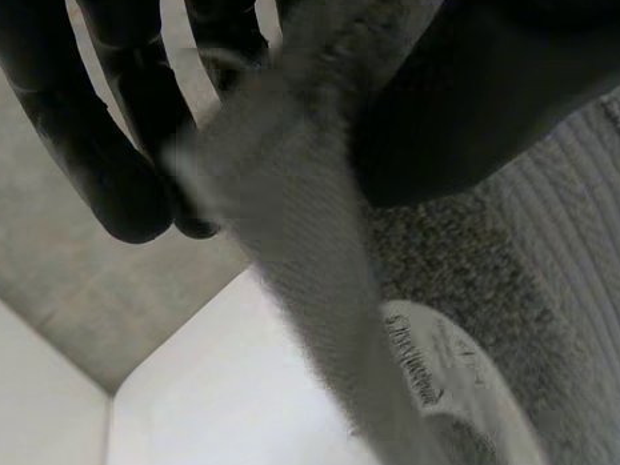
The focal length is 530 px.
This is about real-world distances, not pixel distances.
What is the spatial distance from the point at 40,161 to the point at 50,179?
0.025m

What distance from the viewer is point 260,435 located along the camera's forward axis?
1.410 ft

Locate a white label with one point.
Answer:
(428, 367)

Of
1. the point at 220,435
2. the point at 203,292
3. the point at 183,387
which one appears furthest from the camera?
the point at 203,292

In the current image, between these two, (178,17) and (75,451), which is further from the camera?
(178,17)

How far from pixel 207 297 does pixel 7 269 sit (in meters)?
0.270

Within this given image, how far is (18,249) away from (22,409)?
233 millimetres

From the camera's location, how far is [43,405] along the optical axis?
565mm

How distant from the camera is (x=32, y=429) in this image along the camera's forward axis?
0.515m

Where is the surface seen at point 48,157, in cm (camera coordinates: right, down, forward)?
(-34.0, -9.7, 66.4)

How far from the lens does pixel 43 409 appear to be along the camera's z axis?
1.832 ft

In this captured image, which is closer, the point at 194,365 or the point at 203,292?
the point at 194,365

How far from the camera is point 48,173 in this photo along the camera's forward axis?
0.667m

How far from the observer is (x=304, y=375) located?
0.460 m

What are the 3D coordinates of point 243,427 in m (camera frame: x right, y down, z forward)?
(-0.059, 0.171, 0.453)

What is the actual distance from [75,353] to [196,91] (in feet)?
1.320

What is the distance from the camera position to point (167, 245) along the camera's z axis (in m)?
0.729

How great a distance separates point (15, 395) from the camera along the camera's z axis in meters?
0.539
